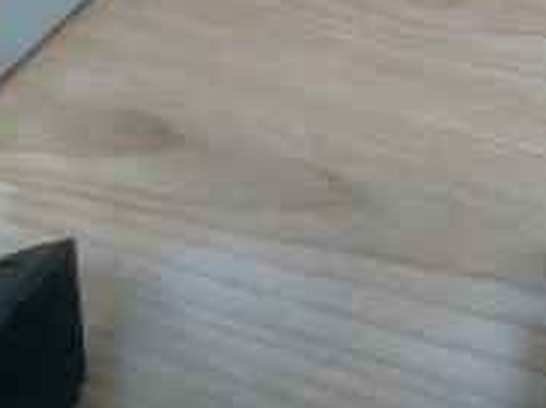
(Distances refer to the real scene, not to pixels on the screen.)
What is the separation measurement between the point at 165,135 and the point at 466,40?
66mm

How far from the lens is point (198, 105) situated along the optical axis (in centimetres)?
12.9

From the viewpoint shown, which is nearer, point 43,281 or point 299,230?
point 43,281

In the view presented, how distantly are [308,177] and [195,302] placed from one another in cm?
3.2

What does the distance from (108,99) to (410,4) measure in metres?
0.07

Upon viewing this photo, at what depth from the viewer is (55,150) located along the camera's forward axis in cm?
12.3

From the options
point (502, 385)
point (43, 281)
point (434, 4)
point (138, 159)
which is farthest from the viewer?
point (434, 4)

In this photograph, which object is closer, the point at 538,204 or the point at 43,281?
the point at 43,281

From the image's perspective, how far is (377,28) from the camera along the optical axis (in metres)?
0.14

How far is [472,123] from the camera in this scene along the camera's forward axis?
127 mm

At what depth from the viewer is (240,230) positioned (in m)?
0.11

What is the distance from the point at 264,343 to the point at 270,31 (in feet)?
0.23

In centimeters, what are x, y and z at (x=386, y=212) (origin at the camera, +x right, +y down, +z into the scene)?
(2.0, 0.2, 11.6)

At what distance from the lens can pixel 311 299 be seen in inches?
4.21

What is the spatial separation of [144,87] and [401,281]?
0.06 metres

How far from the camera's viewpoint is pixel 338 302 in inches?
4.20

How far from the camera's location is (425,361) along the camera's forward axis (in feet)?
0.33

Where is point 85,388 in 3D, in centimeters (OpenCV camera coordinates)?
(-2.9, 2.9, 9.9)

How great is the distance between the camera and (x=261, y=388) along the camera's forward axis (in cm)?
9.9

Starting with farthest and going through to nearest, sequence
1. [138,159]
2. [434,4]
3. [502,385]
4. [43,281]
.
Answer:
[434,4] > [138,159] > [502,385] > [43,281]

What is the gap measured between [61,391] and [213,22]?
0.09 metres

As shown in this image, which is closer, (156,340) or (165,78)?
(156,340)

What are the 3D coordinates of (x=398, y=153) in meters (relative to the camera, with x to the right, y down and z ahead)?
(0.023, -0.009, 0.123)
